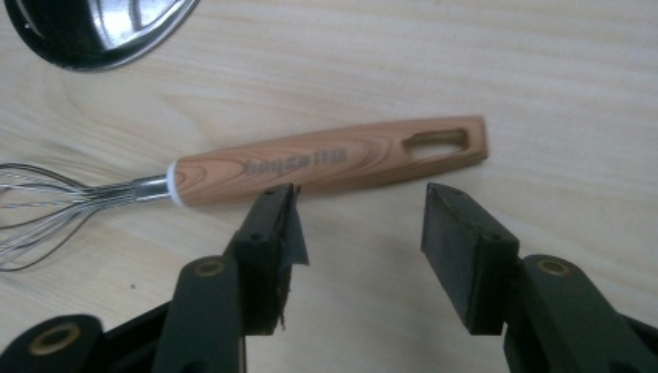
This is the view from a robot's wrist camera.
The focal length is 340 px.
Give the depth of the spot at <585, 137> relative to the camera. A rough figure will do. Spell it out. one hundred twenty millimetres
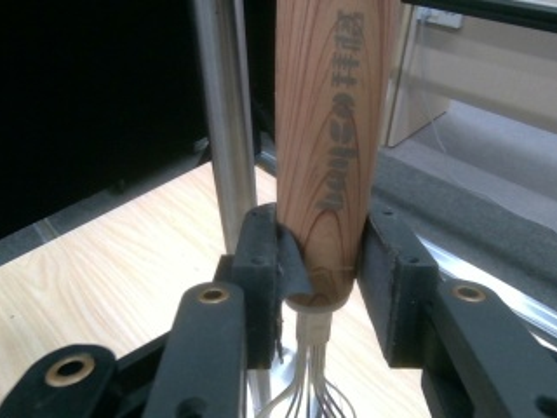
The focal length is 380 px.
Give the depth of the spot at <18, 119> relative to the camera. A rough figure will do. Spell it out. nine hundred seven millimetres
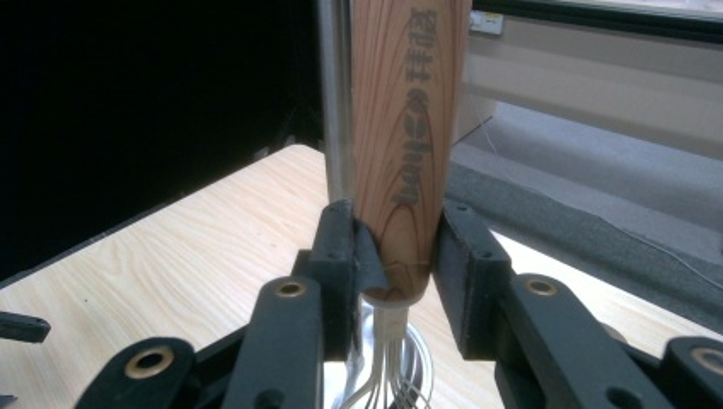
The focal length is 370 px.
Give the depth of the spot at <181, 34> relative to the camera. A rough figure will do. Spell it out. nine hundred fifty-seven millimetres
